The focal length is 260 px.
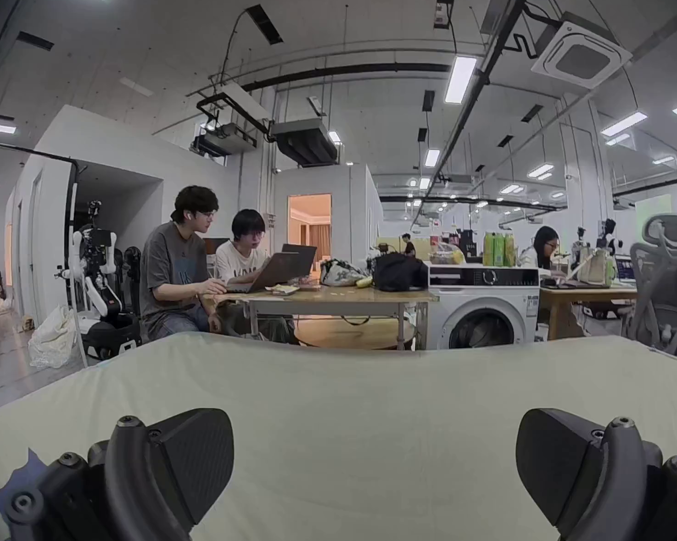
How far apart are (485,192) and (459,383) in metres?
8.800

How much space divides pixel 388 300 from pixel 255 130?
19.949 ft

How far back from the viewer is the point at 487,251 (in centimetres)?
109.4

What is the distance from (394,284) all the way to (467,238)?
699.4 centimetres

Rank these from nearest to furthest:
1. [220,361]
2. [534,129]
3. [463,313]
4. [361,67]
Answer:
[220,361], [463,313], [361,67], [534,129]

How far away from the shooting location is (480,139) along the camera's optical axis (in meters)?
7.083

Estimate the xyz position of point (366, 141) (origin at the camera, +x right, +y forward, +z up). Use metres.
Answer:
(0.797, 7.662, 4.119)

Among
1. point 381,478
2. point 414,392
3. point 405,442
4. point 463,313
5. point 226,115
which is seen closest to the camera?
point 381,478

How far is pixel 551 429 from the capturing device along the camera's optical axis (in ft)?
0.192

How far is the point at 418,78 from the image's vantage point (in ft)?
16.226

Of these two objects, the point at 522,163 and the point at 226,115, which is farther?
the point at 522,163

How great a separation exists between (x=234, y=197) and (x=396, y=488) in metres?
6.471

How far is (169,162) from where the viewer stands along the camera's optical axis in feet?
13.230

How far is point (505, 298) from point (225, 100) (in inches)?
192.56

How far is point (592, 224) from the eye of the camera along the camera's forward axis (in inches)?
156.48

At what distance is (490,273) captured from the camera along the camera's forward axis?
1.070m

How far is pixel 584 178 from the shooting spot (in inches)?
157.84

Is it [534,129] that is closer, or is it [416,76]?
[416,76]

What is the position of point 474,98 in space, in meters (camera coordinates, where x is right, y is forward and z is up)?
(2.170, 3.374, 2.948)

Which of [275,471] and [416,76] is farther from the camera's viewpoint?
[416,76]

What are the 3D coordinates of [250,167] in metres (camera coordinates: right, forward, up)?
(-2.144, 5.787, 2.465)

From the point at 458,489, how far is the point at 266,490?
0.267 metres

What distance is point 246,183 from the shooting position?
5.827 metres
